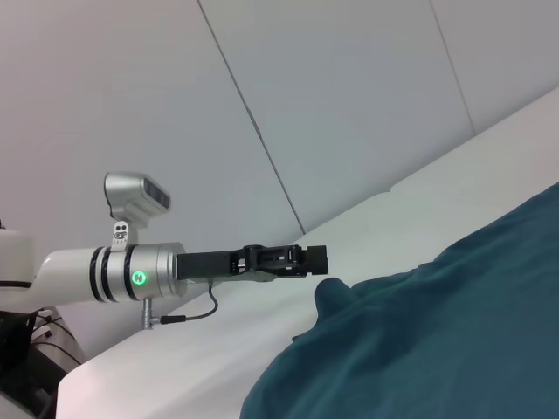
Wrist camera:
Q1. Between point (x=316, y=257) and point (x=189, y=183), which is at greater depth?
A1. Seen from the camera, of point (x=316, y=257) and point (x=189, y=183) the further one is point (x=189, y=183).

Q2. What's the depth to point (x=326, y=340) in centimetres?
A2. Looking through the camera, point (x=326, y=340) is about 50.5 centimeters away.

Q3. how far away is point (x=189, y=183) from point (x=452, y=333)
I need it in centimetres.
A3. The distance separating point (x=452, y=333) and point (x=189, y=183) is roughly 51.3 centimeters.

